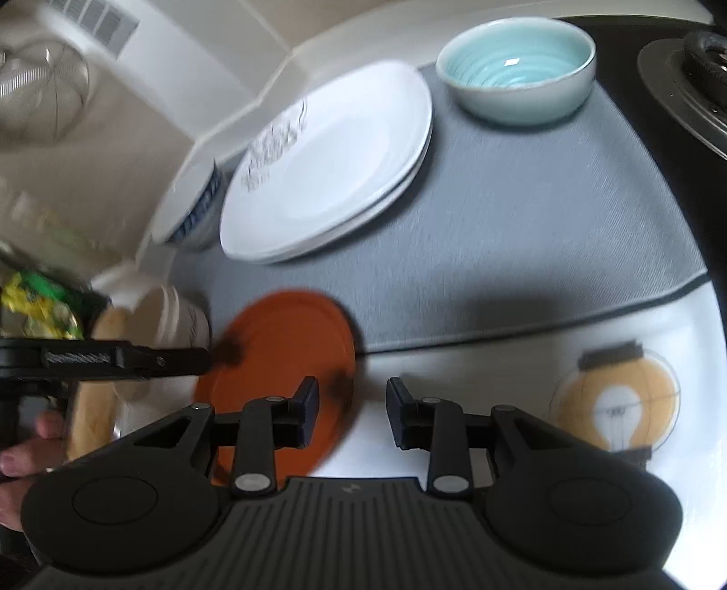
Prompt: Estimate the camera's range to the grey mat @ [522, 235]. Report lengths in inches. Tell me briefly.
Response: Maybe 6.6 in.

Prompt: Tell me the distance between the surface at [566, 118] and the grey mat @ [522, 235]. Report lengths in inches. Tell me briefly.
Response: They're about 4.2 in apart.

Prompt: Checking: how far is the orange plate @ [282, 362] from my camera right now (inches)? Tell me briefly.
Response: Depth: 8.0 in.

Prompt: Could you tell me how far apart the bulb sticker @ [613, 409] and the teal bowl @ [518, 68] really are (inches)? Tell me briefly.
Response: approx 10.0 in

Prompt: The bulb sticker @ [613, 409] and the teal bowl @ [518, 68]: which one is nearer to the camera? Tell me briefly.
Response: The bulb sticker is closer.

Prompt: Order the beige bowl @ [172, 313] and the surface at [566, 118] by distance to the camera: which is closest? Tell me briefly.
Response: It looks like the surface at [566, 118] is nearer.

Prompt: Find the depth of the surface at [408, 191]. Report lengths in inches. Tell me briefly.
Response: 8.9 in, roughly.

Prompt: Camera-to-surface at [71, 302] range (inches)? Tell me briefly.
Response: Roughly 19.4 in from the viewpoint.

